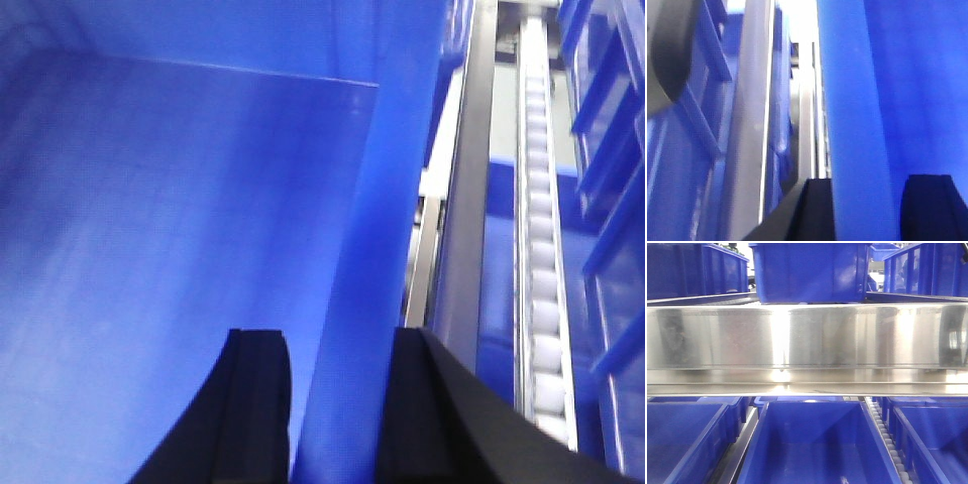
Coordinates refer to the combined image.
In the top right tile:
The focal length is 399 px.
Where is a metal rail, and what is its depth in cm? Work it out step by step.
Position in the image: (750, 98)
Edges: (737, 79), (771, 81)
Size in pixels = sqrt((771 - 737)^2 + (81 - 79)^2) = 34 px
Actual size ≈ 3.5 cm
Distance = focal length * actual size / size in pixels = 399 * 3.5 / 34 = 41.1 cm
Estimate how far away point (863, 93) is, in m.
0.11
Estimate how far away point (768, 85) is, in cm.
40.6
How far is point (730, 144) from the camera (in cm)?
37.5
